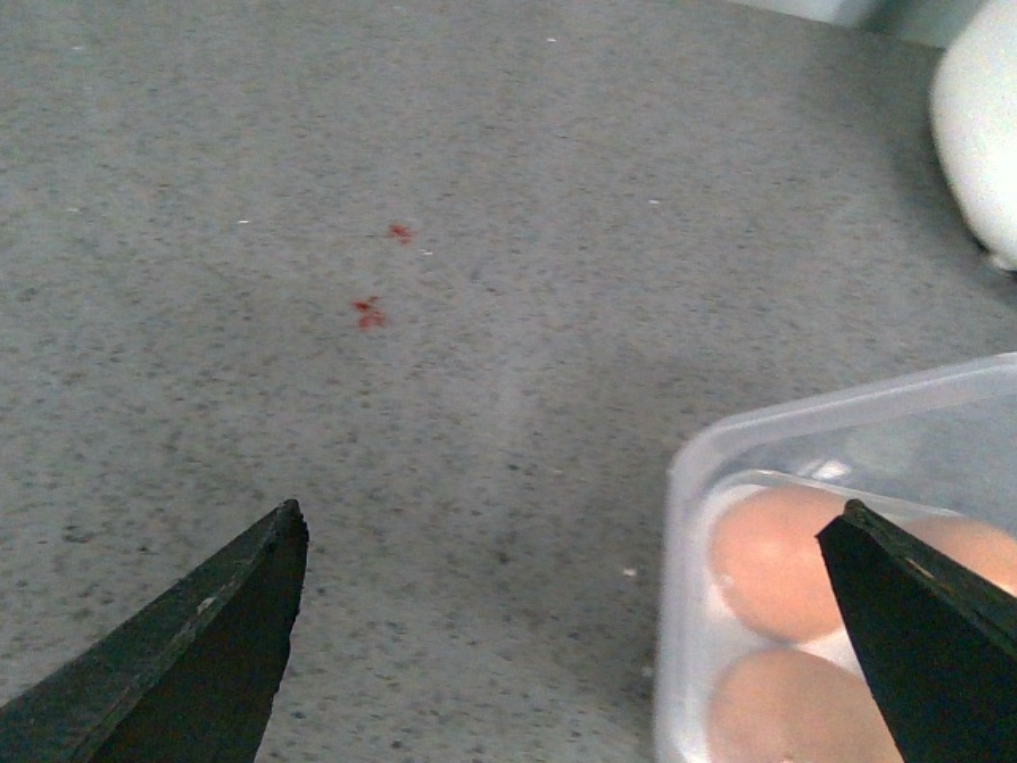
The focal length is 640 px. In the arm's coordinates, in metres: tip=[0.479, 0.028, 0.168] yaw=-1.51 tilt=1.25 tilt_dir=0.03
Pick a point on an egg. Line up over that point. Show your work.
Egg: pixel (785, 706)
Going straight down, the gripper lands at: (495, 710)
Error right in the image ≈ 0.059 m
Error up in the image ≈ -0.011 m
Image right, in the arm's axes = (cos(yaw), sin(yaw)) = (cos(-1.51), sin(-1.51)) = (0.061, -0.998)
Image up, in the arm's axes = (-sin(yaw), cos(yaw)) = (0.998, 0.061)
Move = error right · image right + error up · image up = 0.059 · (0.061, -0.998) + (-0.011) · (0.998, 0.061) = (-0.007, -0.060) m
Target = tip + move = (0.479, 0.028) + (-0.007, -0.060) = (0.472, -0.032) m
Distance to move = √((-0.007)² + (-0.060)²) = 0.060 m
Lined up already (within 0.02 m)? 0.060 ≥ 0.02, so no
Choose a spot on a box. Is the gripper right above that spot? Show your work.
Box: pixel (951, 457)
Going straight down, the gripper lands at: (495, 710)
Error right in the image ≈ 0.180 m
Error up in the image ≈ 0.097 m
Image right, in the arm's axes = (cos(yaw), sin(yaw)) = (cos(-1.51), sin(-1.51)) = (0.061, -0.998)
Image up, in the arm's axes = (-sin(yaw), cos(yaw)) = (0.998, 0.061)
Move = error right · image right + error up · image up = 0.180 · (0.061, -0.998) + 0.097 · (0.998, 0.061) = (0.108, -0.174) m
Target = tip + move = (0.479, 0.028) + (0.108, -0.174) = (0.587, -0.146) m
Distance to move = √(0.108² + (-0.174)²) = 0.205 m
Lined up (within 0.02 m)? 0.205 ≥ 0.02, so no
